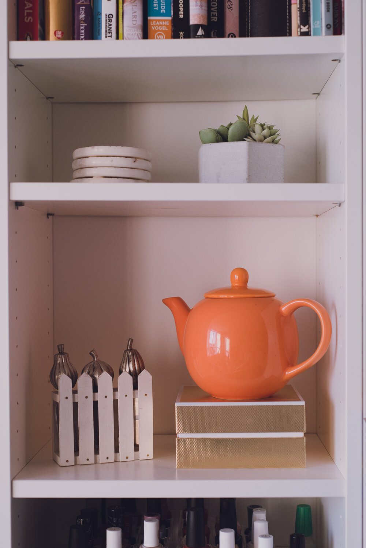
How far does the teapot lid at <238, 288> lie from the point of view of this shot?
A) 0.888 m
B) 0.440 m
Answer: A)
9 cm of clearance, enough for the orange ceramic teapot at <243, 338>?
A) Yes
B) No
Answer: B)
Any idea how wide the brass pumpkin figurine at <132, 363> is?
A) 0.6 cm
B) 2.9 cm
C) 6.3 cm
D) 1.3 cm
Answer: B)
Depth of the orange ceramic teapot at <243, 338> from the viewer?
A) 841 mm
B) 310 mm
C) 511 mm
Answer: A)
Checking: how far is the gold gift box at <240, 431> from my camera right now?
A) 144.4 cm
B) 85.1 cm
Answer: B)
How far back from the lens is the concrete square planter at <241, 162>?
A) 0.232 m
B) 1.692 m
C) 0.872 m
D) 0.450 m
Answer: C)
